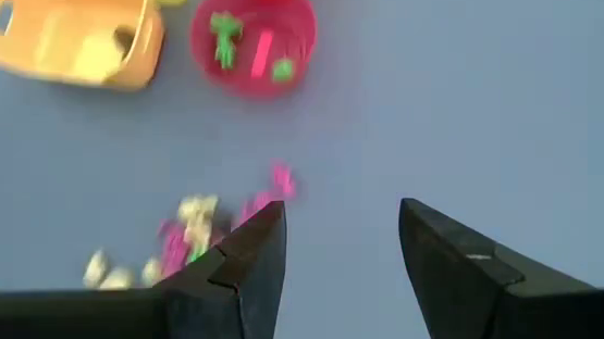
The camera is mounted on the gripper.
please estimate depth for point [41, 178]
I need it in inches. 14.2 in
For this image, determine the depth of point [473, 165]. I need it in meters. 0.328 m
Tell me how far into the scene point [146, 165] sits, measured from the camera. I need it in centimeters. 35.3 cm
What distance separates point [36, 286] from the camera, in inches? 13.5 in
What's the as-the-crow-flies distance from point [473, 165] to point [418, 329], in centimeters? 15.7 cm
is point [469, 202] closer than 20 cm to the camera No
